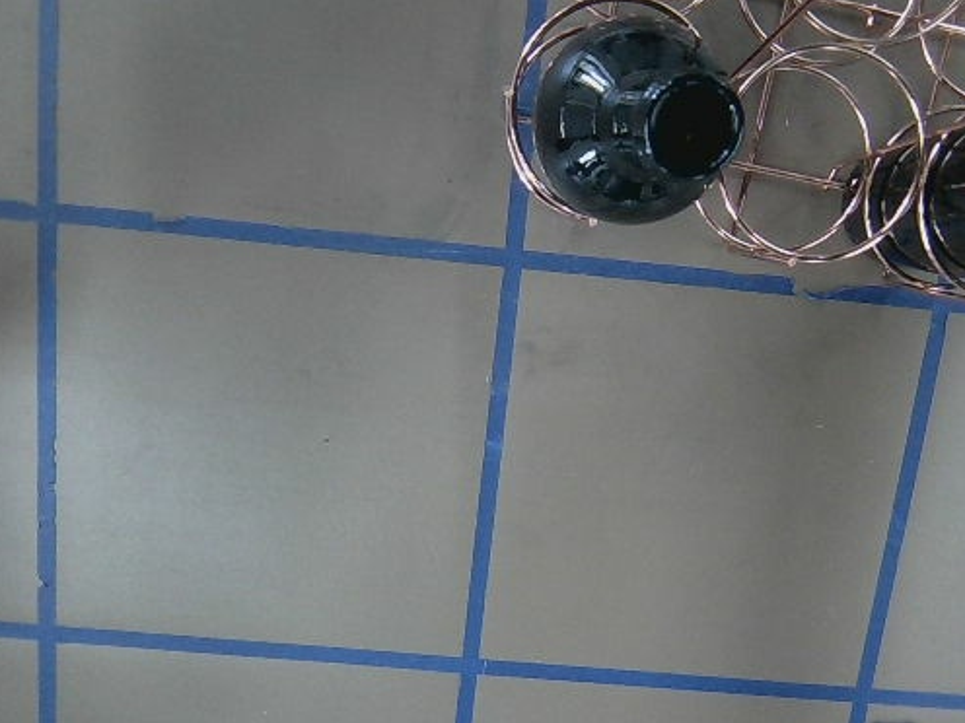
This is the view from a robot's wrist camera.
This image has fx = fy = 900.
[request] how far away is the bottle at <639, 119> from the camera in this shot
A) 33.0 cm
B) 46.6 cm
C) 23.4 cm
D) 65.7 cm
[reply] C
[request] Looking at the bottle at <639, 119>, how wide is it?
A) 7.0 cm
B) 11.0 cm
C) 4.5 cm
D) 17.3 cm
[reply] A
